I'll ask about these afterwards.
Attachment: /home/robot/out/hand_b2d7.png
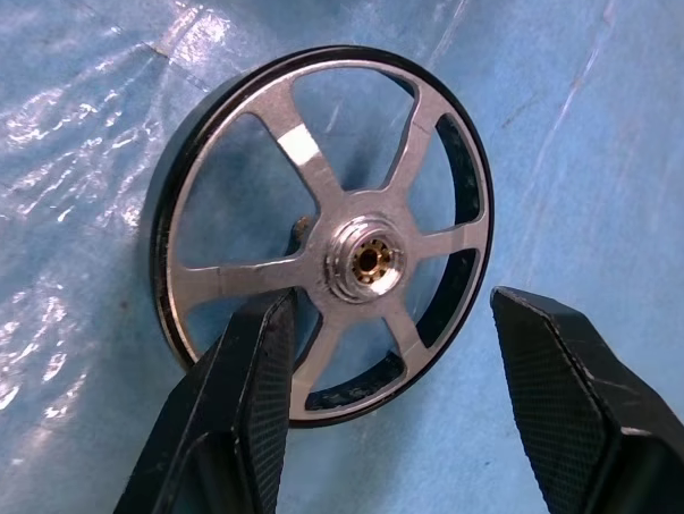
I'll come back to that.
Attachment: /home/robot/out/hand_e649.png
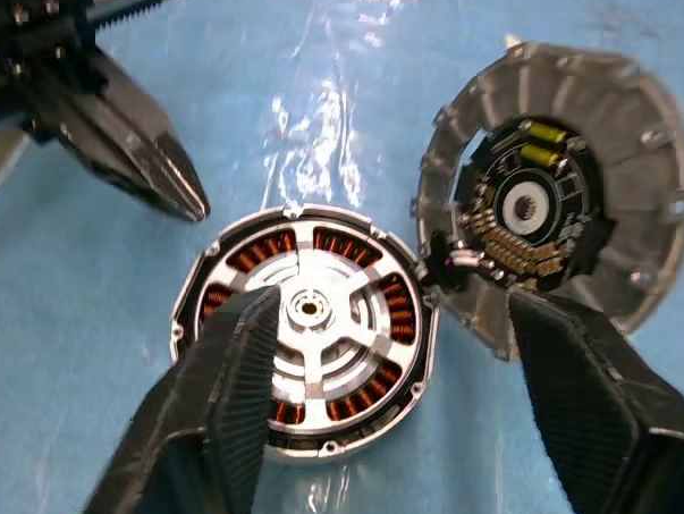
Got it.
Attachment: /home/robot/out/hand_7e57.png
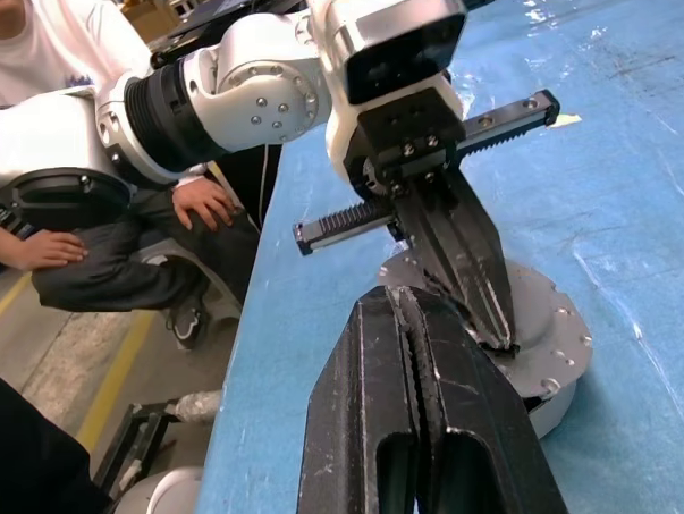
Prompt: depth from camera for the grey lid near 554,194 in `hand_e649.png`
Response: About 130 mm.

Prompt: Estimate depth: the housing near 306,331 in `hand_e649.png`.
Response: About 165 mm from the camera.

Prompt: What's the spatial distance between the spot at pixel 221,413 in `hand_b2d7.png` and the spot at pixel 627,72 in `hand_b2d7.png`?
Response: My estimate is 225 mm.

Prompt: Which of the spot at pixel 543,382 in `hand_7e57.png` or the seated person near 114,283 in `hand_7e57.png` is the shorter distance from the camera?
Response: The spot at pixel 543,382 in `hand_7e57.png` is nearer.

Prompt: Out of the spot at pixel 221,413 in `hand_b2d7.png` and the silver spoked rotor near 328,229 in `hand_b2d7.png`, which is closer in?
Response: Pretty sure it's the spot at pixel 221,413 in `hand_b2d7.png`.

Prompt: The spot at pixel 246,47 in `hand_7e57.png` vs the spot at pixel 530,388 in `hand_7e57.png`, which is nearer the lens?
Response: I'd say the spot at pixel 530,388 in `hand_7e57.png`.

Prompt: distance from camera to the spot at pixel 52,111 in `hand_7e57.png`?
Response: About 249 mm from the camera.

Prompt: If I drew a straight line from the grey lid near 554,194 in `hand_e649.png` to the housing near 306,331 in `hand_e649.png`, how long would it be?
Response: I get 95 mm.

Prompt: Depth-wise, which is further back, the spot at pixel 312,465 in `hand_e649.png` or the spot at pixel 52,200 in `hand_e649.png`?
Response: the spot at pixel 52,200 in `hand_e649.png`

